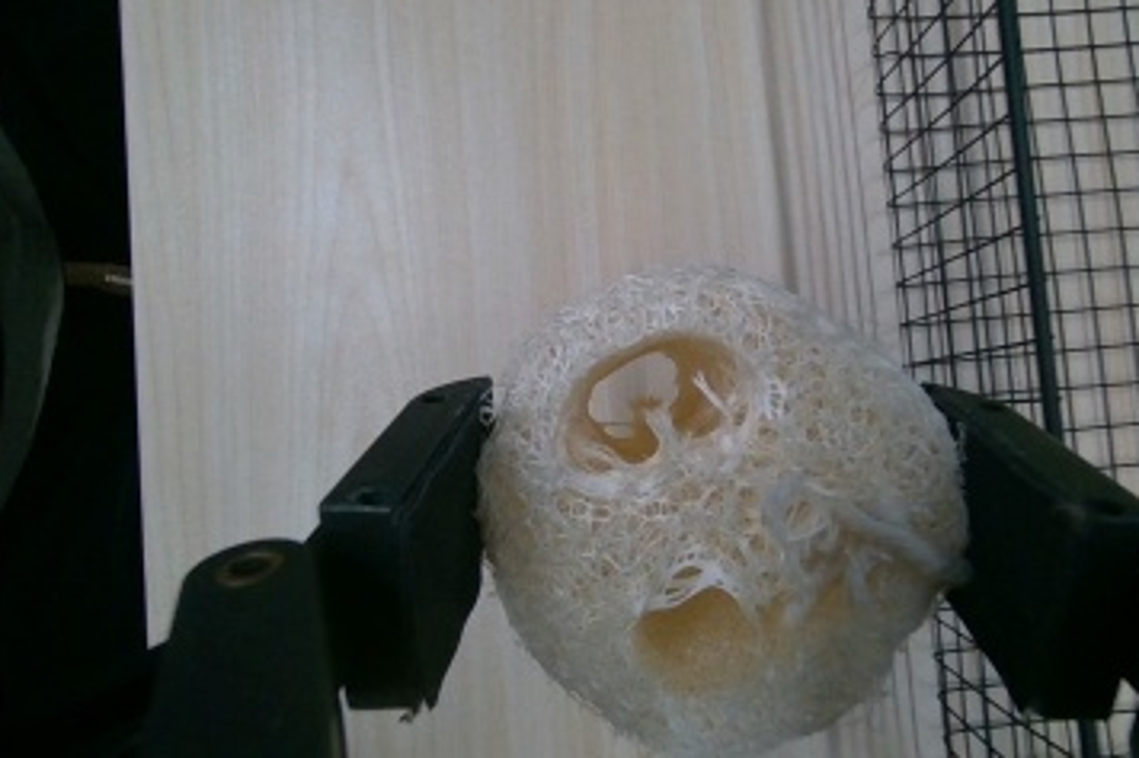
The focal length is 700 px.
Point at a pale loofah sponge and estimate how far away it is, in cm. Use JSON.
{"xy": [724, 526], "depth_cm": 7.8}
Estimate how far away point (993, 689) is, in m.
0.221
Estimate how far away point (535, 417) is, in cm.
8.4
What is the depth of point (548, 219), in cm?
22.7
